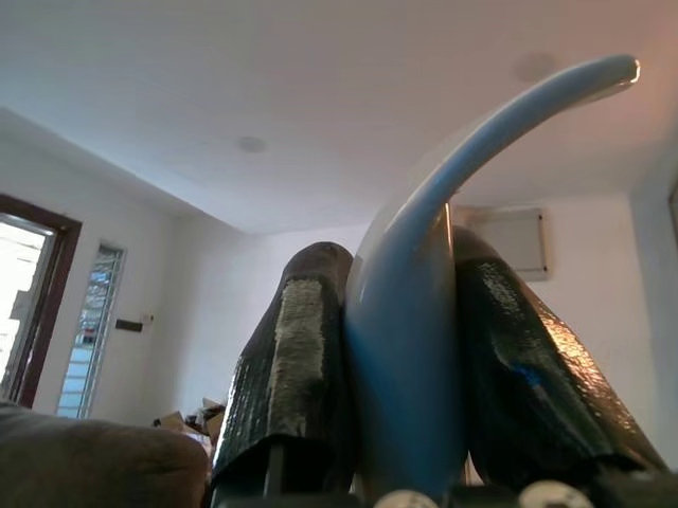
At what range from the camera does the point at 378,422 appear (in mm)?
67

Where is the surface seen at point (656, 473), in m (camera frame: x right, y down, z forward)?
(0.052, 0.037, 0.071)

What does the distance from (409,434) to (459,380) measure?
0.011m

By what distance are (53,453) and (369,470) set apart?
3.516 feet

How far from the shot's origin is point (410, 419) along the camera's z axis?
6.5 cm

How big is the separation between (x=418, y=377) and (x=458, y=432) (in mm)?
12

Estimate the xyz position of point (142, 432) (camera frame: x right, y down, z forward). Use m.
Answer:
(-0.406, 0.381, 0.884)

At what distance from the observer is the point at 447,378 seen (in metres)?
0.065

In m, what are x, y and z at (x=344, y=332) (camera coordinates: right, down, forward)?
(0.001, 0.013, 0.067)

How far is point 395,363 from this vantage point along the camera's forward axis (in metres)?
0.064

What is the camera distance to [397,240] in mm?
63

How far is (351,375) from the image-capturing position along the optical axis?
67 mm

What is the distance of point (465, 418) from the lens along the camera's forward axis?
0.067 m

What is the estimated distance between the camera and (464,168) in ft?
0.215

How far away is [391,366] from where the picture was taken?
65 mm
